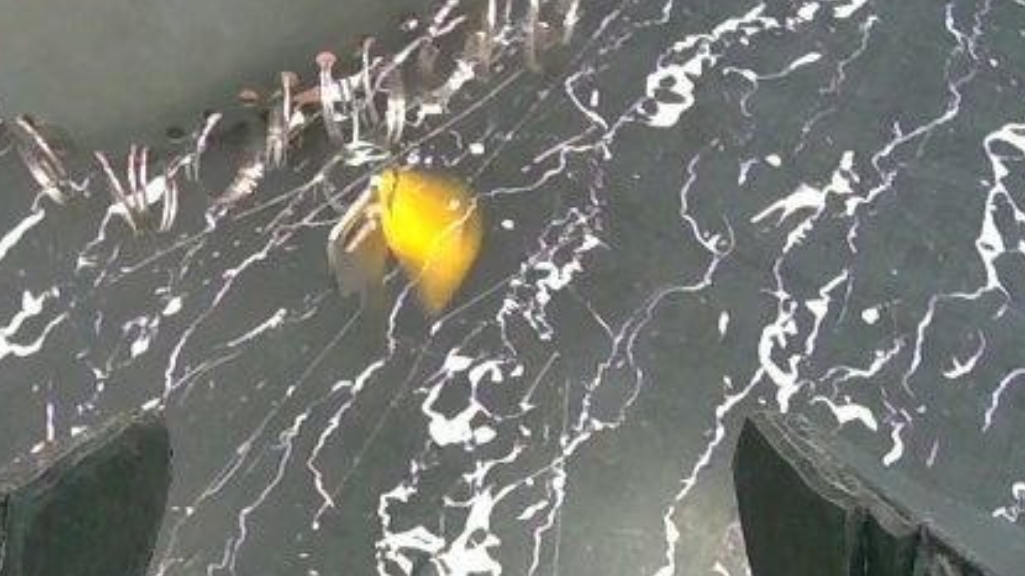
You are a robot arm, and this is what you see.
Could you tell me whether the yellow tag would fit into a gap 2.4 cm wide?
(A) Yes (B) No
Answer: B
